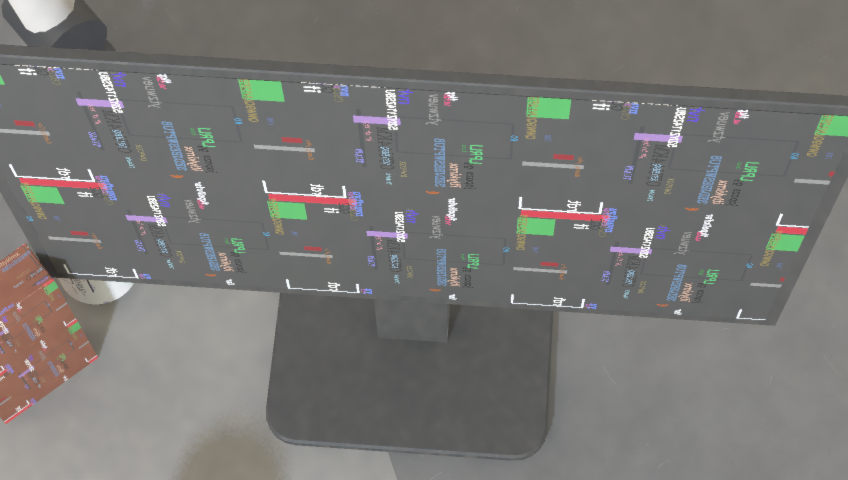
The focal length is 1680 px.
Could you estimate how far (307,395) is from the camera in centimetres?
131.5

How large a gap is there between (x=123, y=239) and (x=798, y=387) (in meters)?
0.54

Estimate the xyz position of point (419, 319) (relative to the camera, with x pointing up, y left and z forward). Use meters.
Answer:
(-0.061, 0.003, 1.289)

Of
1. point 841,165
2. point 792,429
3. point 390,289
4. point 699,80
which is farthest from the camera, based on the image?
point 699,80

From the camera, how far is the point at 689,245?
1100 mm

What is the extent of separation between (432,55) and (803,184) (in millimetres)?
510

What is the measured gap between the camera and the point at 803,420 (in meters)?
1.31

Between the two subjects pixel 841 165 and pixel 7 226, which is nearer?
pixel 841 165

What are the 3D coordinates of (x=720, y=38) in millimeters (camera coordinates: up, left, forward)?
(174, -256, 1450)

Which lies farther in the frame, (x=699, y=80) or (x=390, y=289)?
(x=699, y=80)

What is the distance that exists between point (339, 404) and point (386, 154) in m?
0.35

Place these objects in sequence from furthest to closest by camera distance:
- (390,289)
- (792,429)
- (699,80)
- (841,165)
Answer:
(699,80), (792,429), (390,289), (841,165)

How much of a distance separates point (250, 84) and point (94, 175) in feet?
0.58

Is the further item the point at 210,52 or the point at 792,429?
the point at 210,52

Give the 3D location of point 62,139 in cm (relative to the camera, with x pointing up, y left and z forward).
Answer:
(6.2, 22.1, 102.9)

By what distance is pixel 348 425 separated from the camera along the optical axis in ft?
4.28

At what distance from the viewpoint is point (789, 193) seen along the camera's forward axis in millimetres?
1018

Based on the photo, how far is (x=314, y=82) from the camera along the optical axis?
0.94m

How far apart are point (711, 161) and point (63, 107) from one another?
38.3cm

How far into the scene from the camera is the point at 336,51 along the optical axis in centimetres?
145.2

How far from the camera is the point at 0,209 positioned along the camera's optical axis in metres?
1.40

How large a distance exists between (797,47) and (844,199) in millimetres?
147

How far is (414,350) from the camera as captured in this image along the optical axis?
132.8 cm
